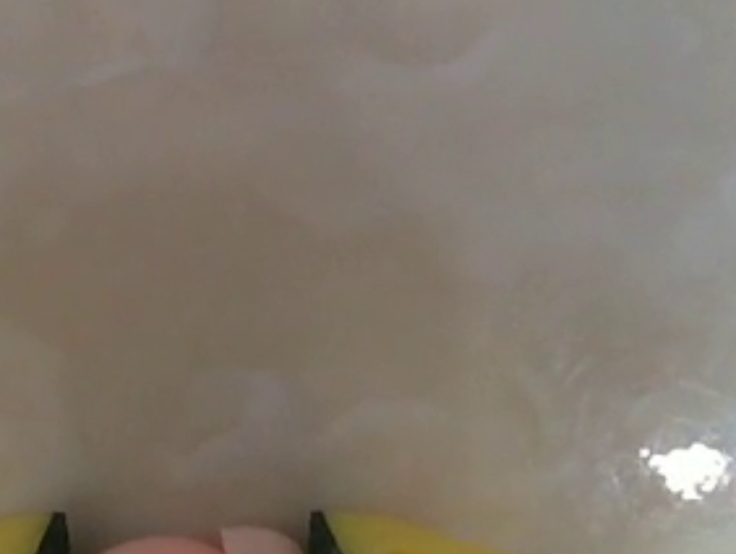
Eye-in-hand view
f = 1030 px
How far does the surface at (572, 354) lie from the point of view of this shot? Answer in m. 0.094 m
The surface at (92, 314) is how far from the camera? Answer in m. 0.086 m
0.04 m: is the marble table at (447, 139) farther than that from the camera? yes
